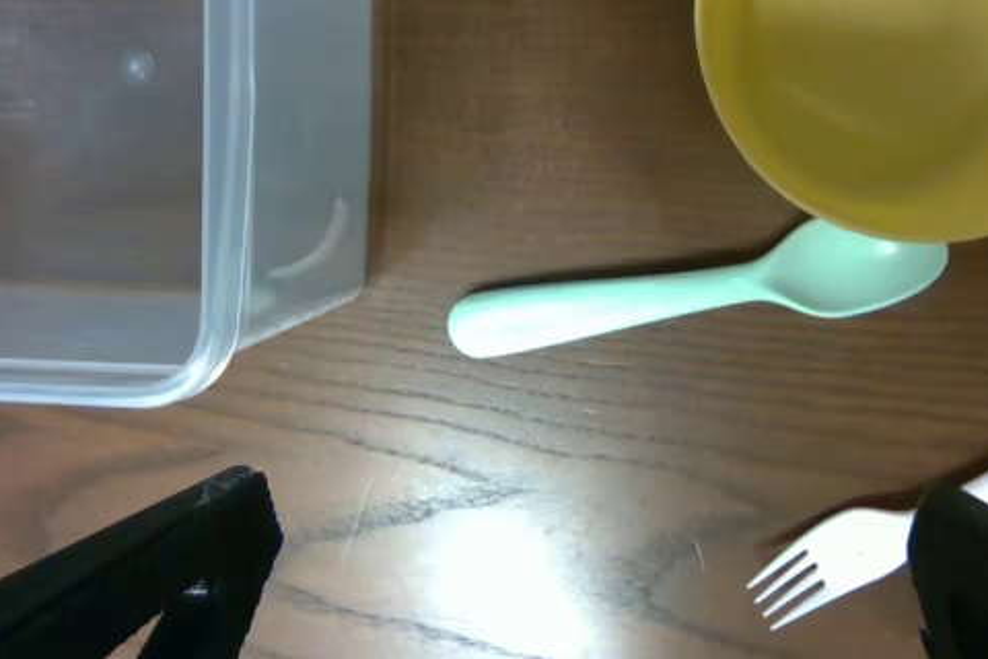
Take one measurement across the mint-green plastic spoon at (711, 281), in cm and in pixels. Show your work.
Real span ~ 16.1 cm
Edges: (451, 311), (948, 255)
Span in the image = sqrt((948 - 451)**2 + (311 - 255)**2) = 500 px
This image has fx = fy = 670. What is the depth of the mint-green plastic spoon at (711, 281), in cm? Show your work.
Distance = focal length * real span / span in the image = 670 * 16.1 / 500 = 21.6 cm
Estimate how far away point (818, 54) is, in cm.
21.2
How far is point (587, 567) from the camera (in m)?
0.236
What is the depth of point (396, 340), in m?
0.235
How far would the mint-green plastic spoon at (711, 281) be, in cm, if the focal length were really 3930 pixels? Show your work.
Distance = focal length * real span / span in the image = 3930 * 16.1 / 500 = 126.5 cm
